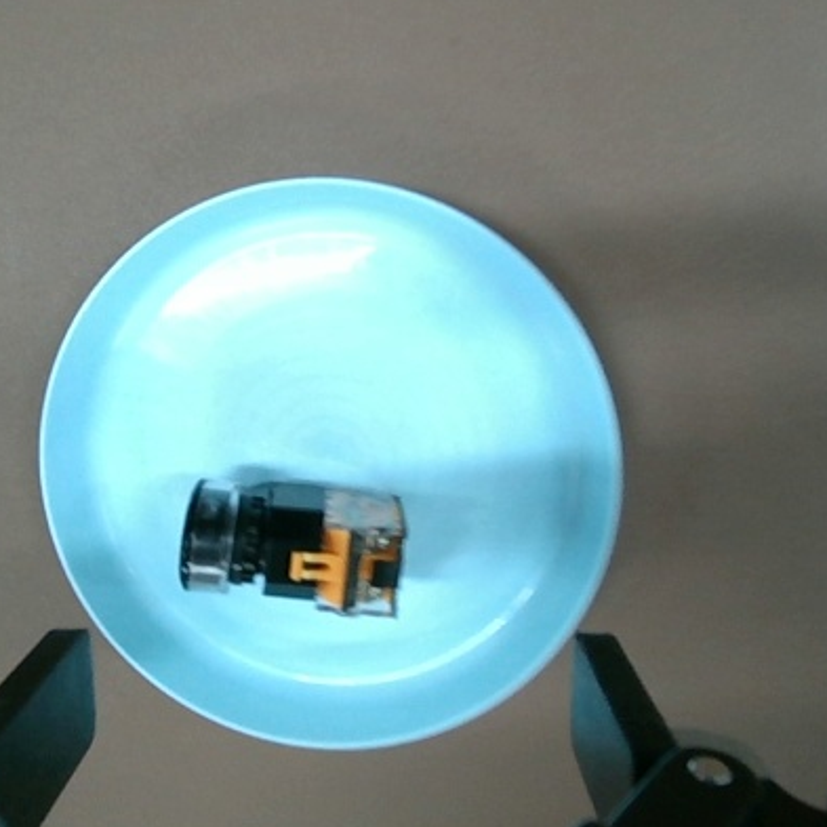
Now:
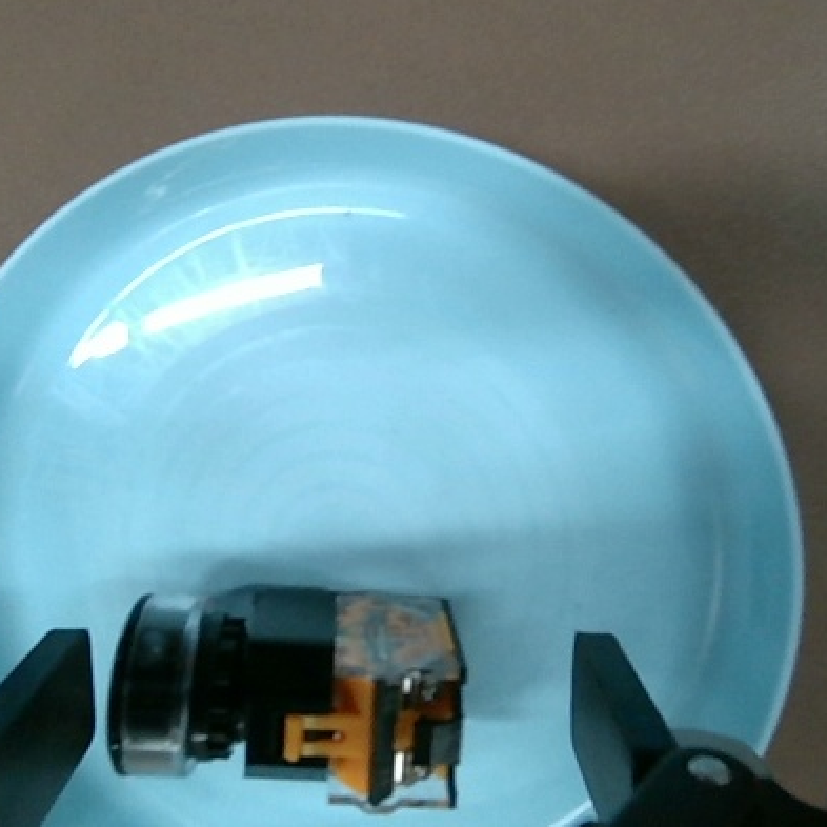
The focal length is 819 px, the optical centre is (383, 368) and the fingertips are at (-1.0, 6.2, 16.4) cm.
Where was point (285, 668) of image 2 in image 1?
[292, 522]
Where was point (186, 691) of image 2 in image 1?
[230, 536]
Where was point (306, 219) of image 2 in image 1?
[319, 240]
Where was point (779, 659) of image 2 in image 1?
[602, 551]
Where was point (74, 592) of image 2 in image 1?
[145, 483]
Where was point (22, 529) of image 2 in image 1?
[113, 438]
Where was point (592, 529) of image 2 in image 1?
[494, 458]
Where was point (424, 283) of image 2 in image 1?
[395, 287]
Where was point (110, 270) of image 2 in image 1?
[185, 266]
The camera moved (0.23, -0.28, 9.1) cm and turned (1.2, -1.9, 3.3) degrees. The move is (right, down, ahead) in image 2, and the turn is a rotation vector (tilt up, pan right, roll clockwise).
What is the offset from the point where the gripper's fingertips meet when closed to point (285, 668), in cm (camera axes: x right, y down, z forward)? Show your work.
Same point in image 1: (292, 522)
Lens distortion: small
Without the rotation = (292, 522) rotated by (-1.2, 1.9, -3.3) degrees = (329, 544)
Shift in y = 544 - 668 = -124 px
Pixels from centre = 544 - 368 = 176 px
Depth = (focal length * move down - pixels from centre * move ahead) / shift = (819 * (-0.28) - 176 * 9.1) / (-124) = (-229.32 - 1601.6) / (-124) = -1830.92 / (-124) = 14.8 cm
Right of the camera = (x - centre x) * depth / focal length = (285 - 383) * 14.8 / 819 = -1.8 cm
Down from the camera = (y - centre y) * depth / focal length = (668 - 368) * 14.8 / 819 = 5.4 cm
Offset = (right, down, depth) - fingertips = (-1.8, 5.4, 14.8) - (-1.0, 6.2, 16.4) = (-0.8, -0.8, -1.6) cm
Would the fingertips close on that exact spot? yes
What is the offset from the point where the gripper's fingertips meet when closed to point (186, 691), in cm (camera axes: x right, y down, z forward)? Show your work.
Same point in image 1: (230, 536)
Lens distortion: small
Without the rotation = (230, 536) rotated by (-1.2, 1.9, -3.3) degrees = (268, 561)
Shift in y = 561 - 691 = -130 px
Pixels from centre = 561 - 368 = 193 px
Depth = (focal length * move down - pixels from centre * move ahead) / shift = (819 * (-0.28) - 193 * 9.1) / (-130) = (-229.32 - 1756.3) / (-130) = -1985.62 / (-130) = 15.3 cm
Right of the camera = (x - centre x) * depth / focal length = (186 - 383) * 15.3 / 819 = -3.7 cm
Down from the camera = (y - centre y) * depth / focal length = (691 - 368) * 15.3 / 819 = 6.0 cm
Offset = (right, down, depth) - fingertips = (-3.7, 6.0, 15.3) - (-1.0, 6.2, 16.4) = (-2.7, -0.2, -1.1) cm
Would the fingertips close on that exact spot? maybe
